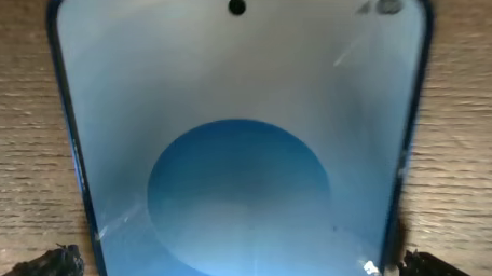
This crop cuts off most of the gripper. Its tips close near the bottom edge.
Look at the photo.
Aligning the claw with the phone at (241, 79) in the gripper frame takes 0 centimeters left and 5 centimeters up.
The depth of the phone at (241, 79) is 8 centimeters.
